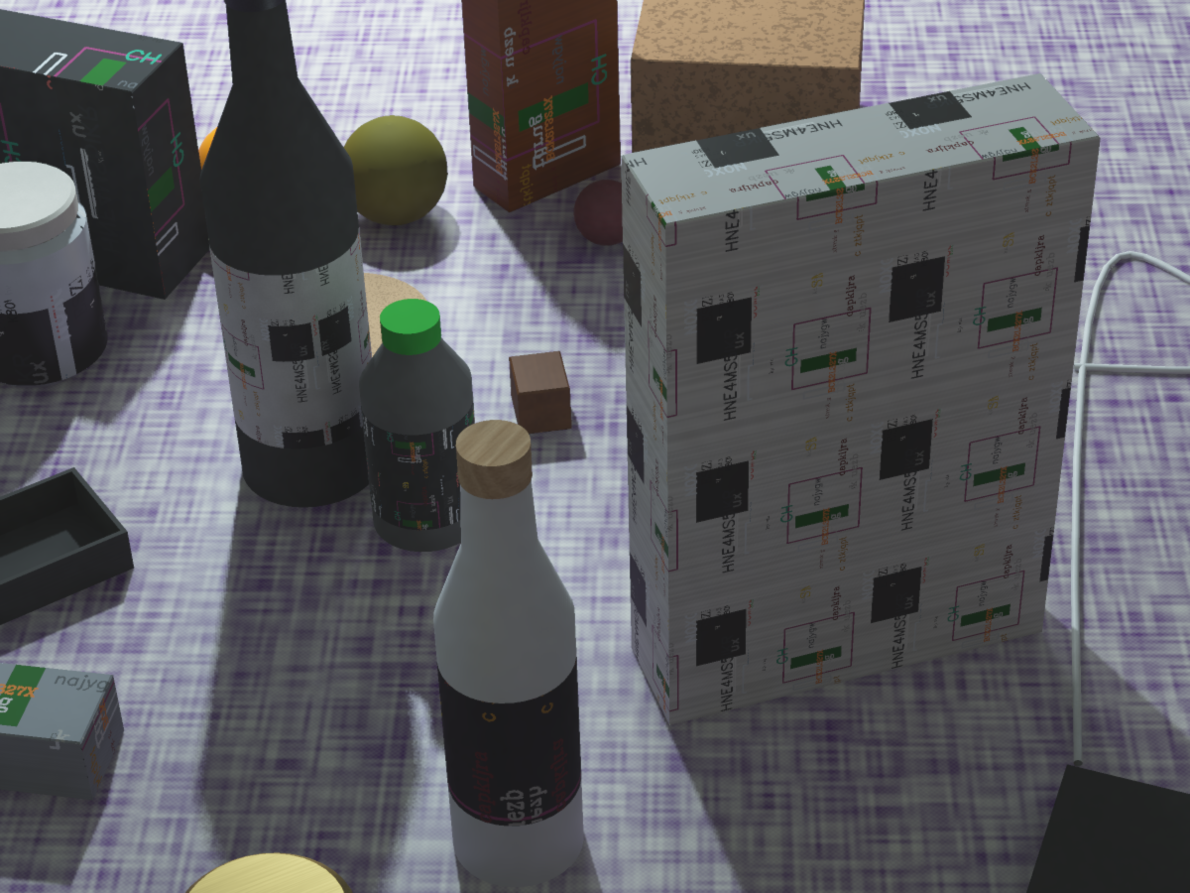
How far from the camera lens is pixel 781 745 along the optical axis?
3.908ft

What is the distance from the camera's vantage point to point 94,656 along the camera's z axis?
1.251 m

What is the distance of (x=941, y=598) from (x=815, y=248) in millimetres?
232

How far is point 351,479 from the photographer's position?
52.64 inches

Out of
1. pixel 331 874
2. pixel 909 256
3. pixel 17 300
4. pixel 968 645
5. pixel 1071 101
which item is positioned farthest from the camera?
pixel 1071 101

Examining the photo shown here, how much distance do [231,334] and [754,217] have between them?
354mm

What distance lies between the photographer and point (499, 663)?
3.412 ft

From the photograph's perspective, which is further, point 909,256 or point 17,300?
point 17,300

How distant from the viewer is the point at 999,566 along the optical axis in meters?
1.208

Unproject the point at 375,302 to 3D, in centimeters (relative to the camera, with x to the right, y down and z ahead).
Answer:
(-12.9, -8.5, 147.6)

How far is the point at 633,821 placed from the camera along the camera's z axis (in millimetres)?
1156

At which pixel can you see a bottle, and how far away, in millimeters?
[415,429], 1256 millimeters

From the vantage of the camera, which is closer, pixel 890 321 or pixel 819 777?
pixel 890 321

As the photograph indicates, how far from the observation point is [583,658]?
1.241 m

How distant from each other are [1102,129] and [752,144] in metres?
0.607

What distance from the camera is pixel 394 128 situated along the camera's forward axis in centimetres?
150.9

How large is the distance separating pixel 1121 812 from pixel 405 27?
0.852m

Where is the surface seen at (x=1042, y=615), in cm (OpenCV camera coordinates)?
(22.1, 8.3, 124.0)
